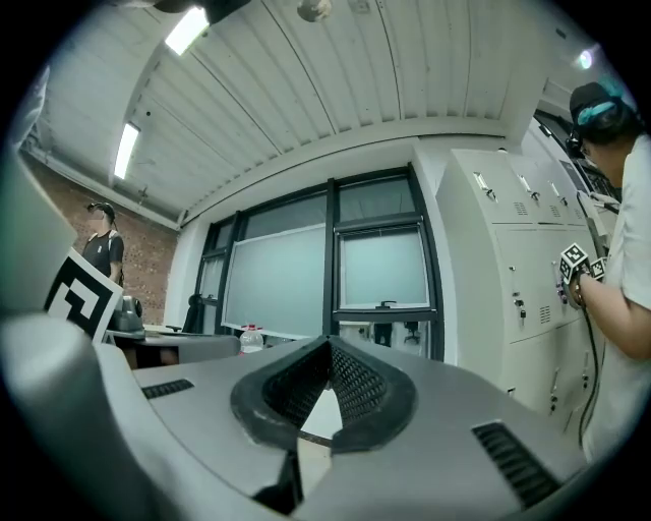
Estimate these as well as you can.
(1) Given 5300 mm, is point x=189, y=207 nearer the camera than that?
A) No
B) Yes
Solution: B
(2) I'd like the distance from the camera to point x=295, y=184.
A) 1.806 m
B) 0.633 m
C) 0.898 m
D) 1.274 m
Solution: A
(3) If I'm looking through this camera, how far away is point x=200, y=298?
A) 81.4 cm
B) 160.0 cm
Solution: B
